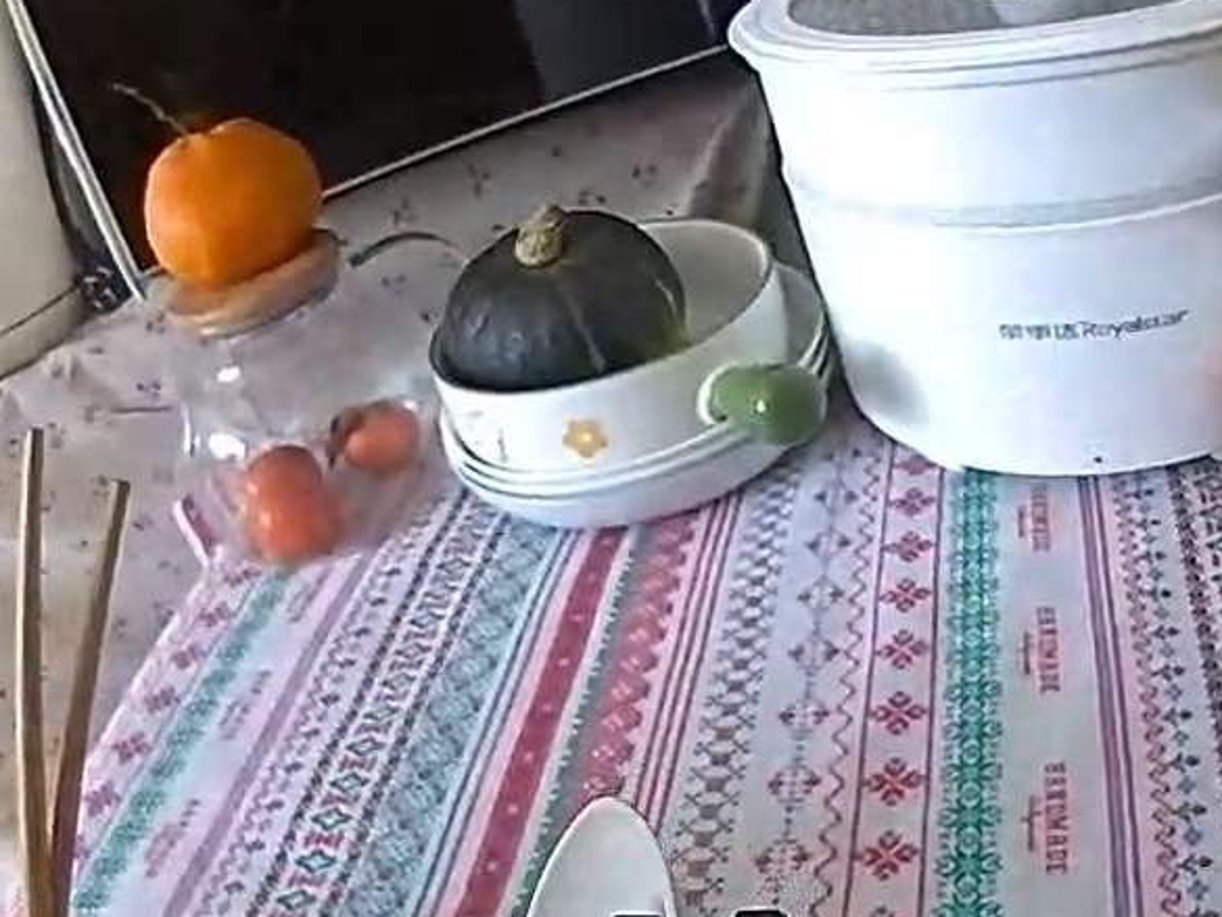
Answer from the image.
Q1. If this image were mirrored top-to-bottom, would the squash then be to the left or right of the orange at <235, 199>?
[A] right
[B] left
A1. A

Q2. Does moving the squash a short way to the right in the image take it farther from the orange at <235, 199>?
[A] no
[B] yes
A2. B

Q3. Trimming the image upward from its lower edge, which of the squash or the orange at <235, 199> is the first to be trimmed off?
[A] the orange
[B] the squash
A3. B

